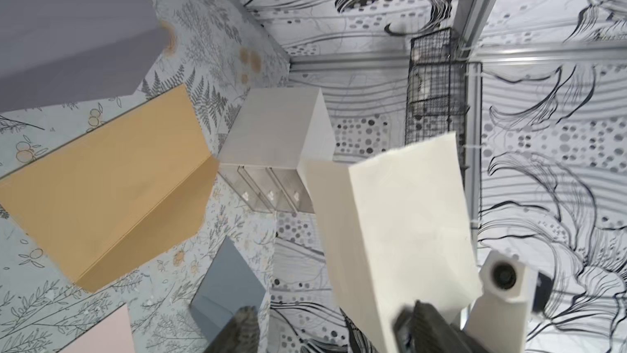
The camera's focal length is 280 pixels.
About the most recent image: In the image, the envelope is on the left.
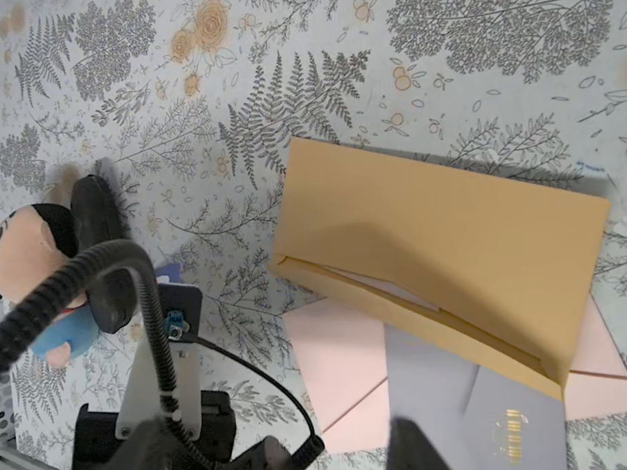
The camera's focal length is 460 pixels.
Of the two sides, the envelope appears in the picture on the right.
